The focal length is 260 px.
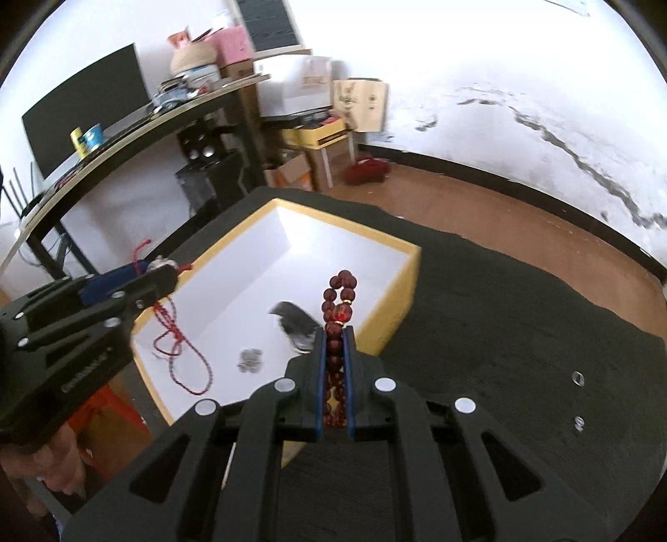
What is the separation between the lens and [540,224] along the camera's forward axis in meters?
1.023

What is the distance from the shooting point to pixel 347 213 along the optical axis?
51.5 centimetres

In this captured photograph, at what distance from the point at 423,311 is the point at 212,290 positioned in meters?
0.303

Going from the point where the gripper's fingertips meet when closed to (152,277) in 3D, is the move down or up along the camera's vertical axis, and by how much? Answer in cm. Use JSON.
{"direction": "up", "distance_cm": 3.5}

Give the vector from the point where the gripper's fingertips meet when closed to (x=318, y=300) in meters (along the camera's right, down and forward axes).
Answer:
(-0.025, 0.002, 0.238)

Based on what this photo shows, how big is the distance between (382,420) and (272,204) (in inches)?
14.32

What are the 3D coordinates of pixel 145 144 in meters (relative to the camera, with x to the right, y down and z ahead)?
(-0.585, -0.398, 0.549)

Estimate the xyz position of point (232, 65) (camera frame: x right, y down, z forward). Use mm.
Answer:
(-532, -1077, 913)

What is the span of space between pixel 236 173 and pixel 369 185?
0.752 m

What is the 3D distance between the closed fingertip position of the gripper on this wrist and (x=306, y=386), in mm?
55

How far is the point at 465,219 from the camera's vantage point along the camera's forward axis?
112.0 centimetres

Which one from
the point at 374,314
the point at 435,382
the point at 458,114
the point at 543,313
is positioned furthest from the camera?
the point at 458,114

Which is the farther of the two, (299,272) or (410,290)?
(299,272)

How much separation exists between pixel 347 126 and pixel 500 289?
1264mm

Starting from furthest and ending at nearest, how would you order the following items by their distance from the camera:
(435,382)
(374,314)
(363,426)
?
(435,382), (374,314), (363,426)

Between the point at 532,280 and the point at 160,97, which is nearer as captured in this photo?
the point at 532,280

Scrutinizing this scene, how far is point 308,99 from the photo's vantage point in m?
1.156

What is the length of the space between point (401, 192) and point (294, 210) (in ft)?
3.643

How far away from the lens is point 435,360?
0.286 m

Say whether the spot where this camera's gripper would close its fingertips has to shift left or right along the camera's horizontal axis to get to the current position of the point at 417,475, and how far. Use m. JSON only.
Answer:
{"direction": "right", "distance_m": 0.016}

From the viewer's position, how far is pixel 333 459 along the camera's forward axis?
0.735 feet

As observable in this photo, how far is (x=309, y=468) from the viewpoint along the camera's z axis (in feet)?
0.717

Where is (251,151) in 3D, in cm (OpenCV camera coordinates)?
(-33.7, -49.2, 90.4)

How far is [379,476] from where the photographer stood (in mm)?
204

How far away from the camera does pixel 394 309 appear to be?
0.276 metres

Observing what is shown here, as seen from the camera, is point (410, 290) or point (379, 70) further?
point (379, 70)

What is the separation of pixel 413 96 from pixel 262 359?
1.504 meters
